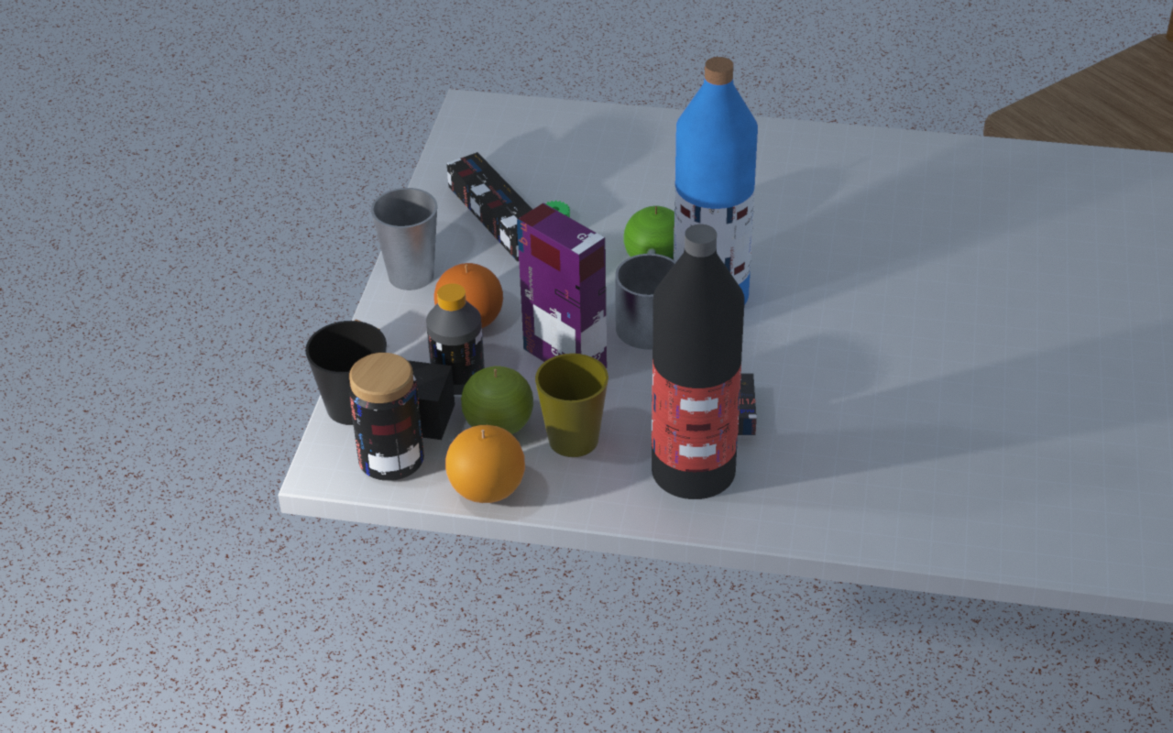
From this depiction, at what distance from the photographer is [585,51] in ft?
12.185

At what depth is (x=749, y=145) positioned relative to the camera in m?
1.997

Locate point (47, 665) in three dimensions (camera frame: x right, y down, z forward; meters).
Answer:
(-0.743, 0.412, 2.579)

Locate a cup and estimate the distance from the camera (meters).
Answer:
[407,235], 2.118 meters

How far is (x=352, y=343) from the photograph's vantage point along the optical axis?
2.024 meters

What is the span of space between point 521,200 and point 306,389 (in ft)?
2.828

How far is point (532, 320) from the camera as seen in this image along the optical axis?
2.057 metres

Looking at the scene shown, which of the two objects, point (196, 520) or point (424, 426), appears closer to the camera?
point (424, 426)

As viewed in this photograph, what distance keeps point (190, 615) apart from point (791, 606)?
0.848 metres

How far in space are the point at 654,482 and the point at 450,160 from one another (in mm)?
624

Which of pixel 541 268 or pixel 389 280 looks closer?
pixel 541 268

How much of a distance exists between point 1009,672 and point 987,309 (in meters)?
0.637

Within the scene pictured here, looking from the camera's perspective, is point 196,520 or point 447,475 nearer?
point 447,475

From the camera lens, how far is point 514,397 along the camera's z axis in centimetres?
195.5

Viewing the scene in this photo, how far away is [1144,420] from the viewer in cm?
200.1

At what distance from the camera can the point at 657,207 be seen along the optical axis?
2182 millimetres

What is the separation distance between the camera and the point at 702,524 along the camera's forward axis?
189.8cm

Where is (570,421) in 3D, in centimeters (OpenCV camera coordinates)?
(-1.7, 5.7, 192.8)
